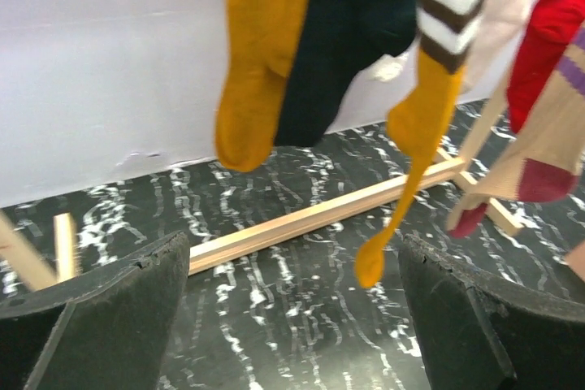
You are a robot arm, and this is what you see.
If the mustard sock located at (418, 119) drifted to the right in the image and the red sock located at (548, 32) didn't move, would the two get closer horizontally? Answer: yes
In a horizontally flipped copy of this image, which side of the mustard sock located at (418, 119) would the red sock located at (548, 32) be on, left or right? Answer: left
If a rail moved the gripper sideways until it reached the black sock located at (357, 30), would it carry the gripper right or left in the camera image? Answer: right
